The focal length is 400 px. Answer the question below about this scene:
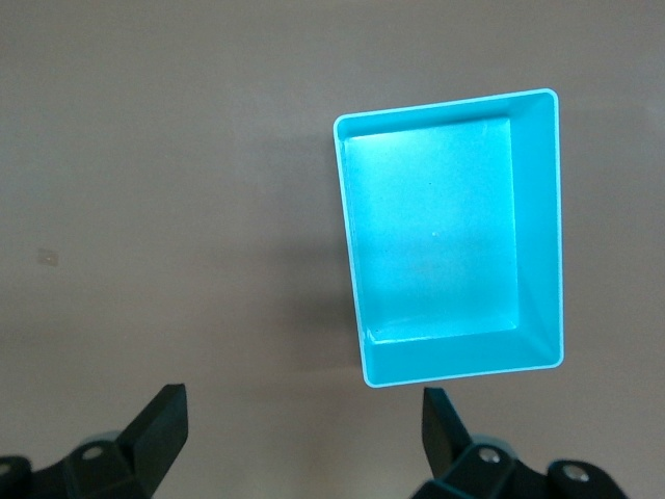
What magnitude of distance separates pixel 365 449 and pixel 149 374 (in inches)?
13.54

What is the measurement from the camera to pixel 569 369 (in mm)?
583

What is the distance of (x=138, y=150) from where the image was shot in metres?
0.532

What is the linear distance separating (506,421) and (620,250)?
0.970ft

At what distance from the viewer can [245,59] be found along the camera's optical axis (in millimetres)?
509

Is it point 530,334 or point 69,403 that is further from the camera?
point 69,403

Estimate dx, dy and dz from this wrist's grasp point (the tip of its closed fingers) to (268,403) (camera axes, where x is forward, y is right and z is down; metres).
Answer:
(0.435, -0.088, 0.168)

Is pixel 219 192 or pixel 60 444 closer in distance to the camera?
pixel 219 192

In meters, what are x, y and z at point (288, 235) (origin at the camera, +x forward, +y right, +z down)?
(0.551, -0.064, -0.021)

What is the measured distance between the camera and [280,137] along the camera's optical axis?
20.74 inches

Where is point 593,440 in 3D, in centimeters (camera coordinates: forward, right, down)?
(60.3, 39.2, 28.7)

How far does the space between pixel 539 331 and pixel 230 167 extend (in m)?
0.460

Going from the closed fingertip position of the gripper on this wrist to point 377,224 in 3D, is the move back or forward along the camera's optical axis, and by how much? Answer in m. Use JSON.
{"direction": "forward", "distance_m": 0.383}

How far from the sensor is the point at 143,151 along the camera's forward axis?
532 mm

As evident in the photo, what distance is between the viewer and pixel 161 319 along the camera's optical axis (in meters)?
0.576

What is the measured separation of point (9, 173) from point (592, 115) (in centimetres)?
77.8

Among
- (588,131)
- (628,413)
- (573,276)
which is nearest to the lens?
(588,131)

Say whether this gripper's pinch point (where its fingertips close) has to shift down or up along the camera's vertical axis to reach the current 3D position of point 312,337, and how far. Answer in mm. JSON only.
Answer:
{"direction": "down", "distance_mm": 64}

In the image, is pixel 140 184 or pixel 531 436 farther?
pixel 531 436

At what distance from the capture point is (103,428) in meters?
0.610

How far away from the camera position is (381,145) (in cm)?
52.7

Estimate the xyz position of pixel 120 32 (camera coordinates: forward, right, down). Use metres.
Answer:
(0.505, -0.273, -0.277)

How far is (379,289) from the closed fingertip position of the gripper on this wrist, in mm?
407

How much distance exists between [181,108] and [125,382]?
404 millimetres

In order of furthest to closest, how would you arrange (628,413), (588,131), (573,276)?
(628,413) → (573,276) → (588,131)

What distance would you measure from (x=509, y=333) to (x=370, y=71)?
0.403m

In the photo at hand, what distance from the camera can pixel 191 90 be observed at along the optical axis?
517 mm
